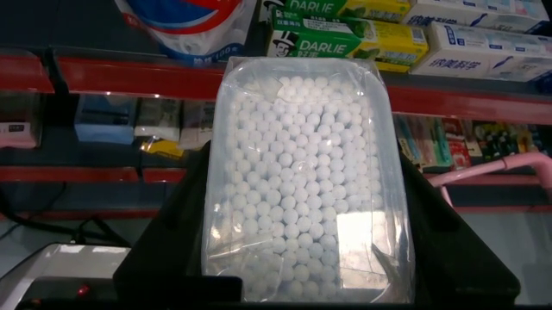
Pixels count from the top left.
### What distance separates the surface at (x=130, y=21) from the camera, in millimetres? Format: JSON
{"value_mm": 305}

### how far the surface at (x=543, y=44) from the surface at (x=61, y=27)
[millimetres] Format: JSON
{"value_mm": 592}

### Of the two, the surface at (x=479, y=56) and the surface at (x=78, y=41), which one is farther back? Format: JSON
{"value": "surface at (x=479, y=56)"}

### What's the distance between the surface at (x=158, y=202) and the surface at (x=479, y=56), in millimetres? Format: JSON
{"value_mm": 1013}

